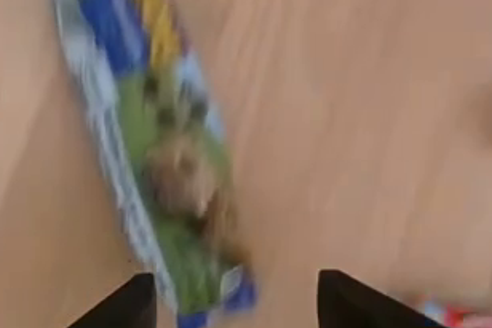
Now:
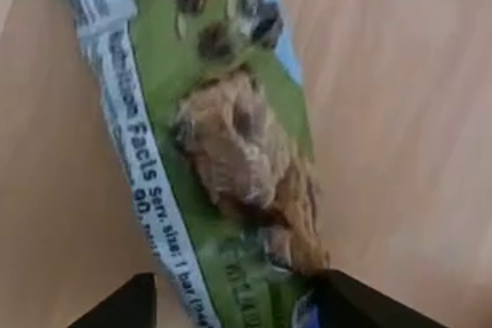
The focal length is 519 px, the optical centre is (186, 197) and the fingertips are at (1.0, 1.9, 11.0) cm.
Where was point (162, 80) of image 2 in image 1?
[135, 140]
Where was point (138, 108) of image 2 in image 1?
[121, 156]
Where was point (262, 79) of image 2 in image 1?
[198, 139]
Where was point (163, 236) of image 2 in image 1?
[138, 234]
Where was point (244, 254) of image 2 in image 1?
[189, 245]
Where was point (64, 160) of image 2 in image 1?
[74, 190]
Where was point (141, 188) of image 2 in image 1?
[123, 205]
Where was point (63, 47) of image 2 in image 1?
[74, 121]
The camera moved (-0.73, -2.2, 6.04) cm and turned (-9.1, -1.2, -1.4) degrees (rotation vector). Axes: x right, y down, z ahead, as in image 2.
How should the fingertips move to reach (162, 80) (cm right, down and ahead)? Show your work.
In image 1: (135, 140)
Lens distortion: small
With the camera's turn undone = (135, 140) rotated by (9.1, 1.2, 1.4) degrees = (147, 53)
Parallax in y = 53 - 80 = -27 px
Pixels from centre = 53 - 197 = -144 px
Depth = (focal length · move down - pixels from centre · move ahead) / parallax = (519 · (-2.2) - (-144) · 6.04) / (-27) = (-1141.8 - (-869.76)) / (-27) = -272.04 / (-27) = 10.1 cm
Right of the camera = (x - centre x) · depth / focal length = (162 - 186) · 10.1 / 519 = -0.5 cm
Down from the camera = (y - centre y) · depth / focal length = (80 - 197) · 10.1 / 519 = -2.3 cm
Offset = (right, down, depth) - fingertips = (-0.5, -2.3, 10.1) - (1.0, 1.9, 11.0) = (-1.5, -4.2, -0.9) cm
Is that point where the fingertips would close? no
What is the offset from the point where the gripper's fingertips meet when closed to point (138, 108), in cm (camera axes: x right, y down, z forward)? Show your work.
In image 1: (121, 156)
Lens distortion: small
With the camera's turn undone = (121, 156) rotated by (9.1, 1.2, 1.4) degrees = (133, 70)
Parallax in y = 70 - 108 = -38 px
Pixels from centre = 70 - 197 = -127 px
Depth = (focal length · move down - pixels from centre · move ahead) / parallax = (519 · (-2.2) - (-127) · 6.04) / (-38) = (-1141.8 - (-767.08)) / (-38) = -374.72 / (-38) = 9.9 cm
Right of the camera = (x - centre x) · depth / focal length = (138 - 186) · 9.9 / 519 = -0.9 cm
Down from the camera = (y - centre y) · depth / focal length = (108 - 197) · 9.9 / 519 = -1.7 cm
Offset = (right, down, depth) - fingertips = (-0.9, -1.7, 9.9) - (1.0, 1.9, 11.0) = (-1.9, -3.6, -1.1) cm
Is that point where the fingertips would close? no
